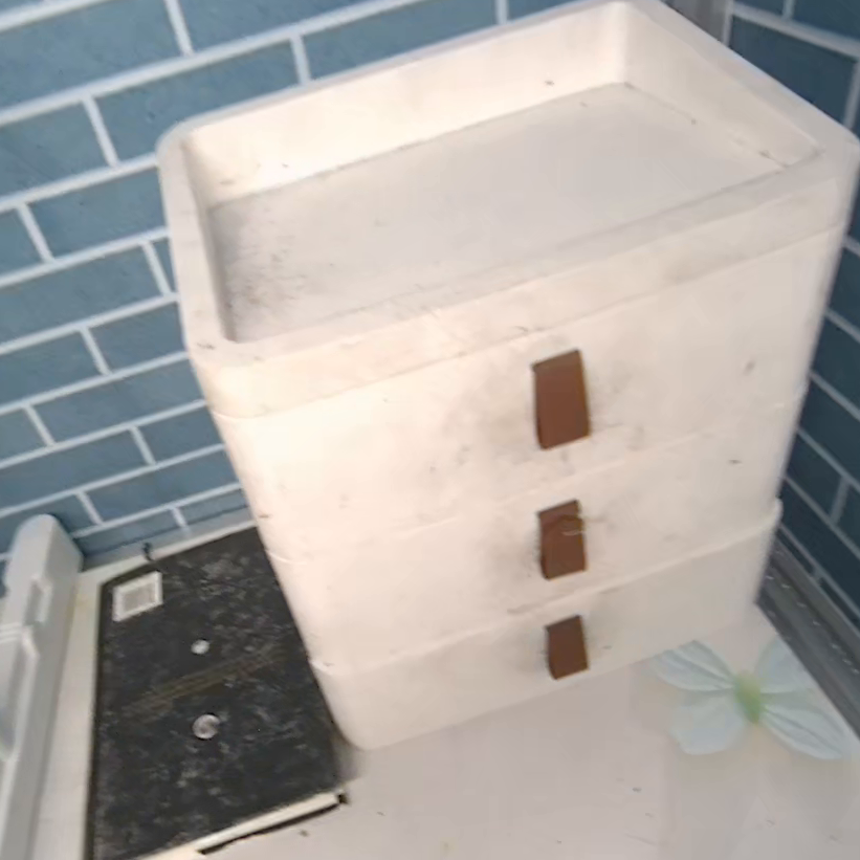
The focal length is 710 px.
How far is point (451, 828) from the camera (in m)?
0.388
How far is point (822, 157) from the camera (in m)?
0.280
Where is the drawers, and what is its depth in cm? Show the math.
Location: (383, 467)
Opposite edges: (227, 452), (839, 258)
Apparent size = sqrt((839 - 227)^2 + (452 - 258)^2) = 642 px
Actual size ≈ 26.2 cm
Depth = focal length * actual size / apparent size = 710 * 26.2 / 642 = 29.0 cm
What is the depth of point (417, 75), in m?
0.365
